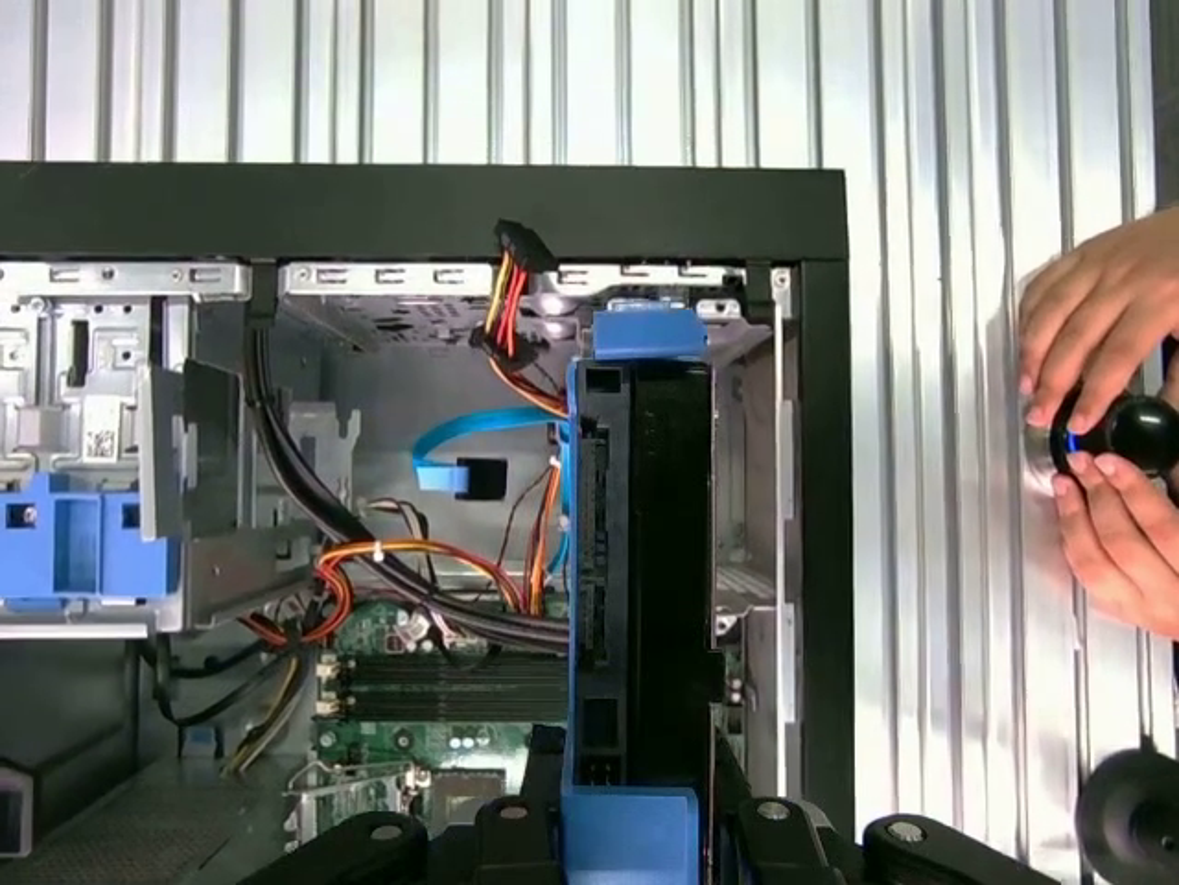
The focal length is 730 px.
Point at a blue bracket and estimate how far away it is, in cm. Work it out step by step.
Position in the image: (70, 544)
Endpoints: (90, 491), (90, 598)
Span in pixels = 598 - 491 = 107 px
Physical span ≈ 3.9 cm
Distance = focal length * physical span / span in pixels = 730 * 3.9 / 107 = 26.6 cm
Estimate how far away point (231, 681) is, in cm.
42.4
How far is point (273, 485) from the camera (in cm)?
35.5
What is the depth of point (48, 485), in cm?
26.4
